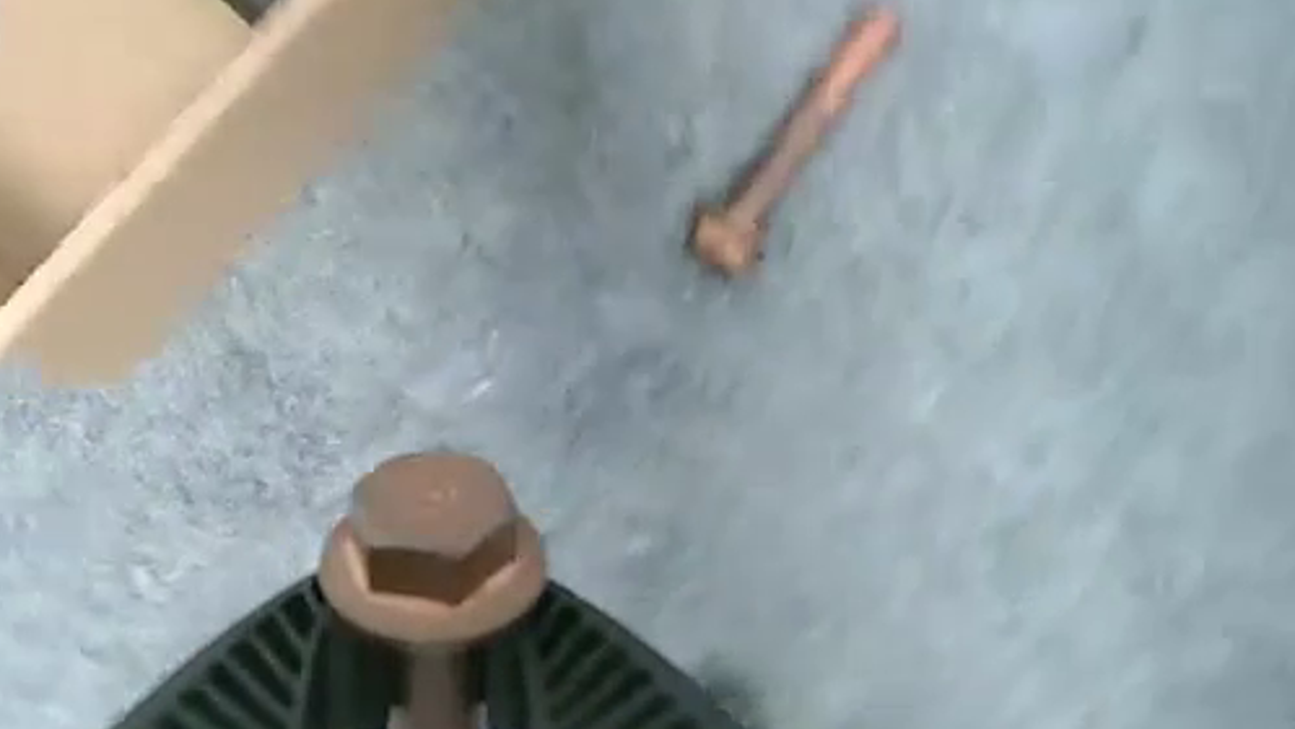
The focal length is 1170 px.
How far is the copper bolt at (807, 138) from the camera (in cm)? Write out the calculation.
Actual size ≈ 7.6 cm
Endpoints: (705, 264), (899, 27)
Apparent size = √((899 - 705)² + (264 - 27)²) = 306 px
Distance = focal length × actual size / apparent size = 1170 × 7.6 / 306 = 29.1 cm
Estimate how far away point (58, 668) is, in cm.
29.9
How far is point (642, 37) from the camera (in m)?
0.296
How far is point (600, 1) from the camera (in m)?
0.298
